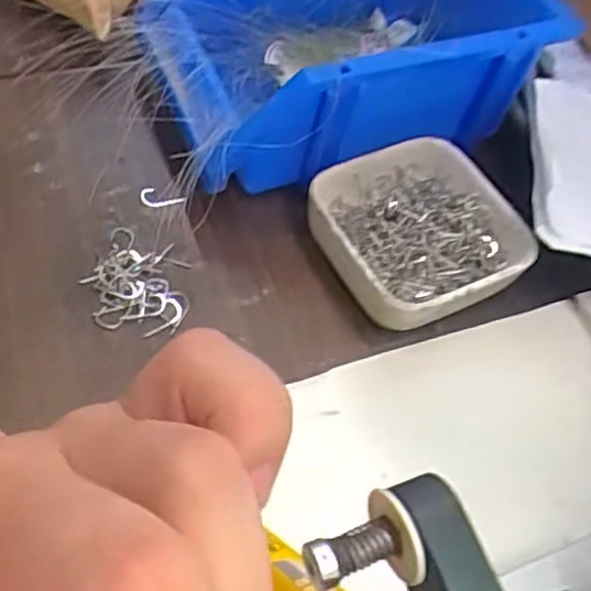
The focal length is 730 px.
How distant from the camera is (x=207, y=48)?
1.172 ft

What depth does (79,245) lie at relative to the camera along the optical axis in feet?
1.08

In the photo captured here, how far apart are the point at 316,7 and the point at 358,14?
35 millimetres

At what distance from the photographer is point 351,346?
324mm

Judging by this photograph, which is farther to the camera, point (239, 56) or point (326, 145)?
point (239, 56)

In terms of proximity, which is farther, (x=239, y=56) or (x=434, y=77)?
(x=239, y=56)

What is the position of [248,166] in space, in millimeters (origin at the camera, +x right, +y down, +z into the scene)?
(-22, -58, 330)

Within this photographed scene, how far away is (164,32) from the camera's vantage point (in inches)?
13.75

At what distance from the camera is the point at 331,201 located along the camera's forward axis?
1.133ft

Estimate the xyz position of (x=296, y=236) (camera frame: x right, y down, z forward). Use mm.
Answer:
(0, -28, 346)

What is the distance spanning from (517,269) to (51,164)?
223mm

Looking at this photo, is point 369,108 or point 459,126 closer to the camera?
point 369,108

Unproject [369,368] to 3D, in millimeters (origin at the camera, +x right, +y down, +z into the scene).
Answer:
(31, 31, 315)

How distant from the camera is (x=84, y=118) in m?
0.35

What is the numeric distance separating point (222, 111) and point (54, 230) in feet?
0.31

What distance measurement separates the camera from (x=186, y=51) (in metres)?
0.34

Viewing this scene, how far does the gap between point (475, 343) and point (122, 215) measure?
0.17 metres

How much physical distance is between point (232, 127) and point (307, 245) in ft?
0.21

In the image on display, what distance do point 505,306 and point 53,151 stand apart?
0.741 ft

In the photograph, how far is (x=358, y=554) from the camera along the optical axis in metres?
0.15

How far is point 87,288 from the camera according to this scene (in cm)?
31.6
